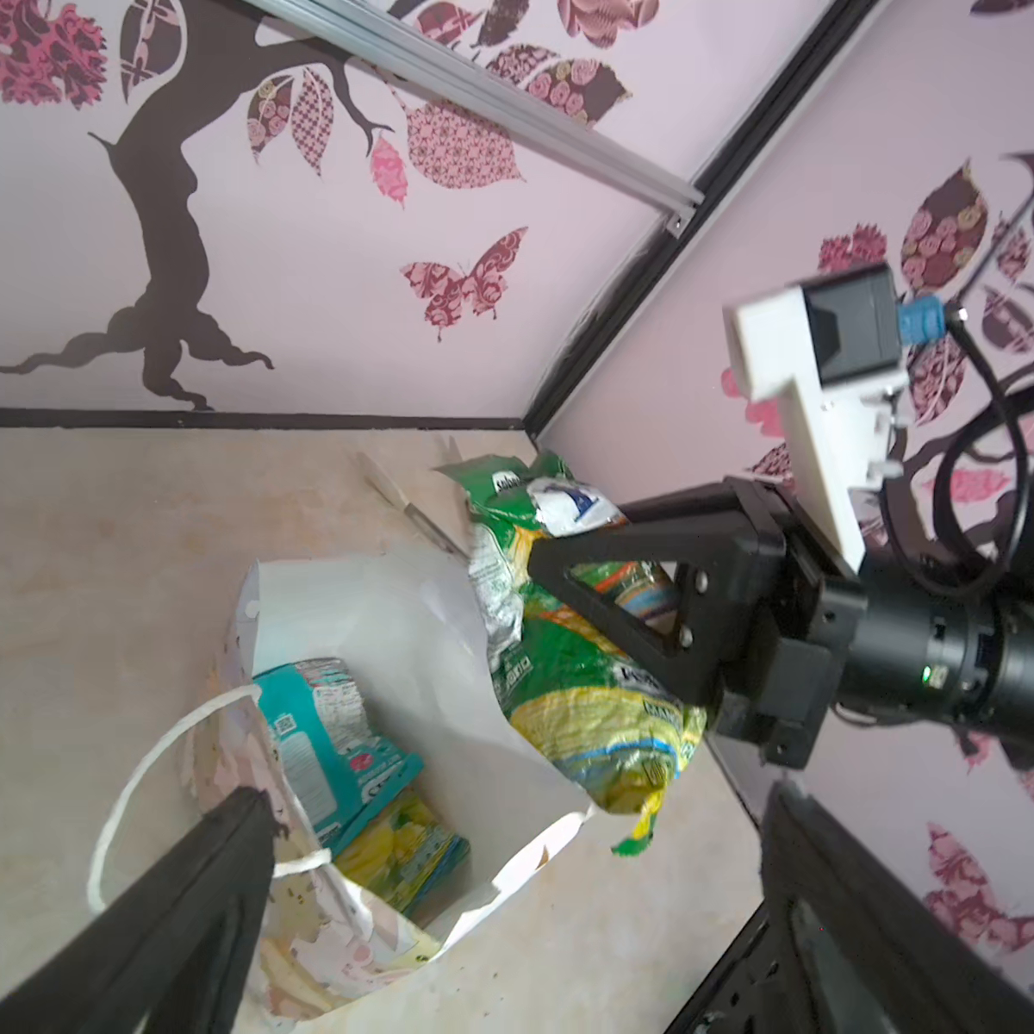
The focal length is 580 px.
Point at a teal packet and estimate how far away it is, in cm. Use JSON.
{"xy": [349, 769], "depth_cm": 42.2}
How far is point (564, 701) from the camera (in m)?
0.199
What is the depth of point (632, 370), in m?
0.932
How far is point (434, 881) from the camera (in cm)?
41.0
